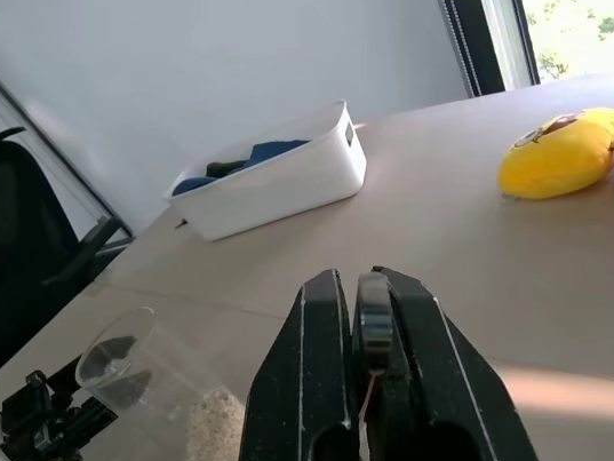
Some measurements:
Question: What's the depth of the surface at 263,227 in this frame? (Unit: inches) Digits only.
Answer: 22.8

Question: How far is the surface at 459,378 from the surface at 448,339? (Unit: inches) Digits only.
Answer: 0.3

Question: What's the camera's distance to the surface at 350,127? (Unit: inches) Digits only.
Answer: 21.0

Question: Distance of the surface at 494,58 from the lens? (Unit: inches) Digits only.
Answer: 25.9

Question: what depth is the surface at 459,378 at
(Unit: inches) Digits only.
Answer: 2.5

